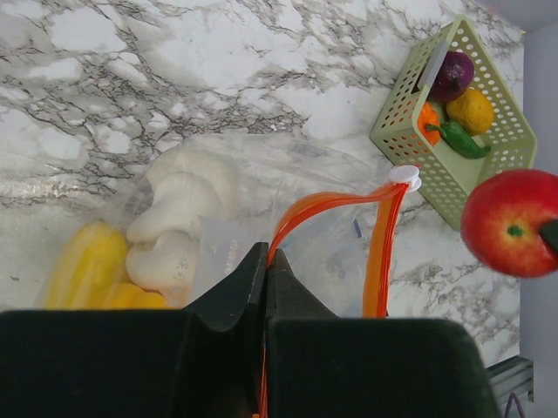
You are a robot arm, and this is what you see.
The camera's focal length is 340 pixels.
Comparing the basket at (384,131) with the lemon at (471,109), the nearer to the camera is the basket.
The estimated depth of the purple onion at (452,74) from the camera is 20 inches.
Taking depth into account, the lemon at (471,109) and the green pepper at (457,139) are 2 inches apart.
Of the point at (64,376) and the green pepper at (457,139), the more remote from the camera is the green pepper at (457,139).
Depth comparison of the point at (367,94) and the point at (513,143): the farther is the point at (513,143).
